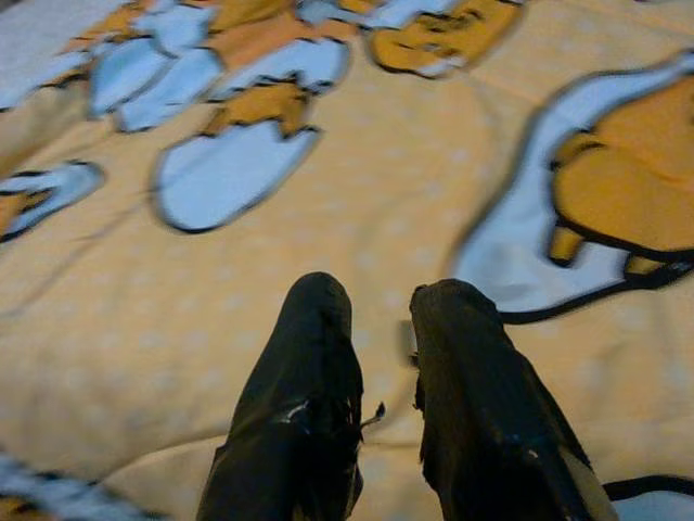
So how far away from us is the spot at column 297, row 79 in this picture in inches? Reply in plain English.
Around 15.3 inches.
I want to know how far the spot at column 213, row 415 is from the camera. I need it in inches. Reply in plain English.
The depth is 8.9 inches.
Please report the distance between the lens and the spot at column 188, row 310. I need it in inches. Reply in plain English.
10.1 inches or so.
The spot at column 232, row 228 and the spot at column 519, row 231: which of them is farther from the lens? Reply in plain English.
The spot at column 232, row 228 is the farther one.
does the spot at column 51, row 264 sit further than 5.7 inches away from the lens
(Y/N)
Y
